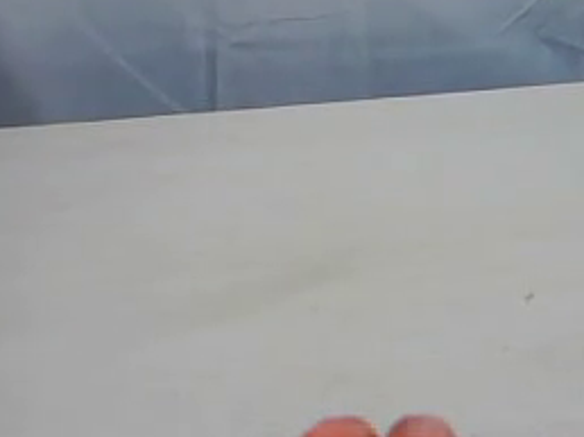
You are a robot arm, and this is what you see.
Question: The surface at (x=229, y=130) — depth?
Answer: That's 26.8 in.

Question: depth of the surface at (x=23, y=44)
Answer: 30.1 in, roughly.

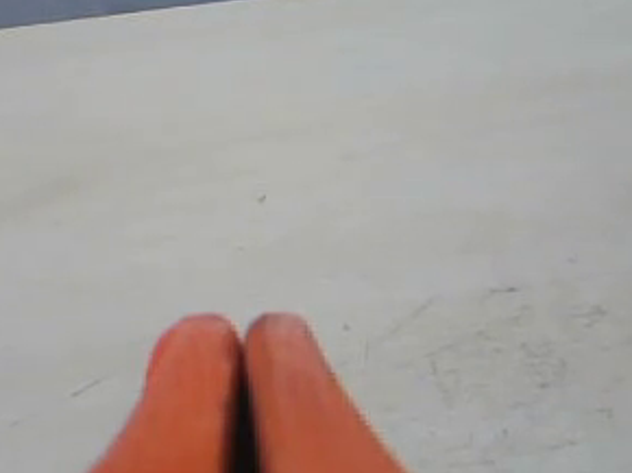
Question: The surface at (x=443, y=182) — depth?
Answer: That's 19.7 in.

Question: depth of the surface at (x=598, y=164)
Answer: 20.0 in, roughly.

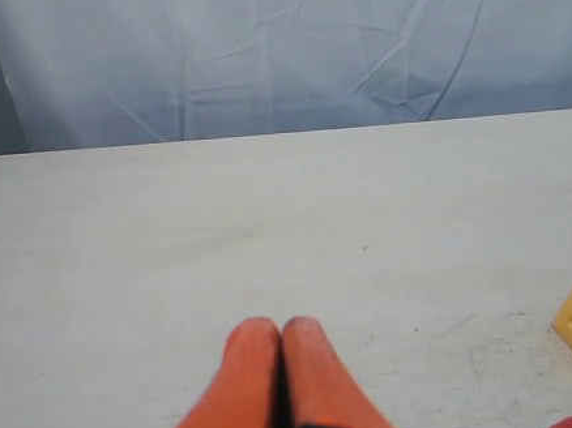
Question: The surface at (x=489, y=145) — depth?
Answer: That's 25.0 in.

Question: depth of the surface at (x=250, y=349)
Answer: 4.0 in, roughly.

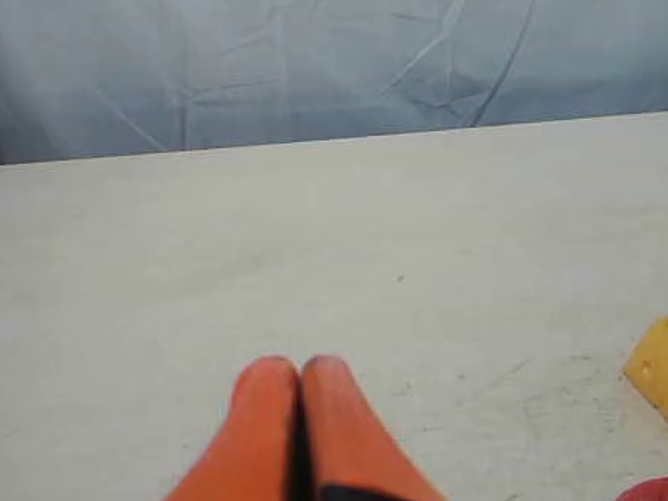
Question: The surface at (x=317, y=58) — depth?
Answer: That's 28.1 in.

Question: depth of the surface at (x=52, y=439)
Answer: 15.4 in, roughly.

